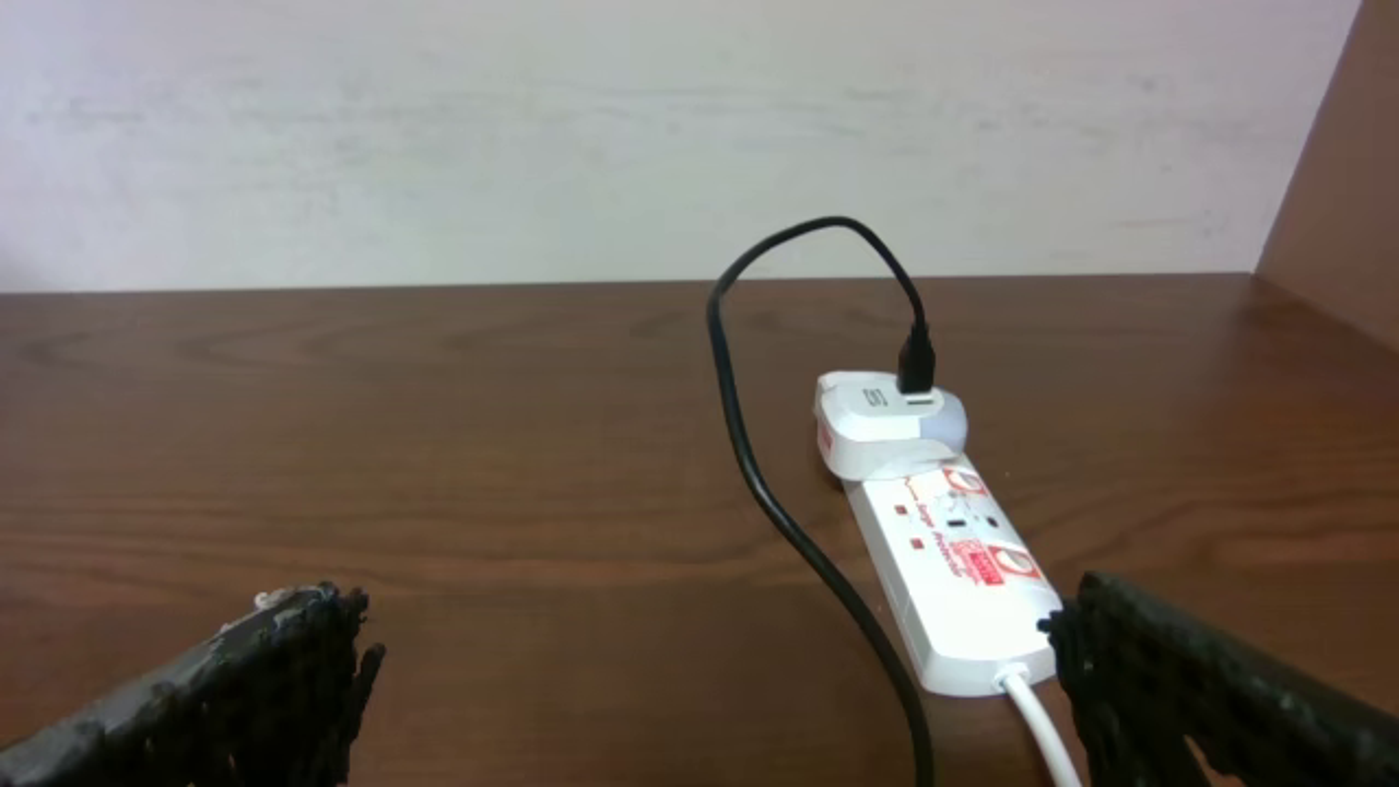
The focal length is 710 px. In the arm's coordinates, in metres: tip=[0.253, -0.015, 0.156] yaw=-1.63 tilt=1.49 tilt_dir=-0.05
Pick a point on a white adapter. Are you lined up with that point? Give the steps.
White adapter: at (969, 591)
Spot straight below the gripper: below the picture
Error right in the picture ≈ 0.109 m
Error up in the picture ≈ 0.147 m
Picture right, in the arm's axes = (cos(yaw), sin(yaw)) = (cos(-1.63), sin(-1.63)) = (-0.059, -0.998)
Picture up, in the arm's axes = (-sin(yaw), cos(yaw)) = (0.998, -0.059)
Move = error right * picture right + error up * picture up = 0.109 * (-0.059, -0.998) + 0.147 * (0.998, -0.059) = (0.140, -0.117) m
New position = tip + move = (0.253, -0.015) + (0.140, -0.117) = (0.393, -0.132) m
Length of the move = sqrt(0.140^2 + (-0.117)^2) = 0.182 m
Lined up (within 0.02 m)? 0.182 >= 0.02, so no
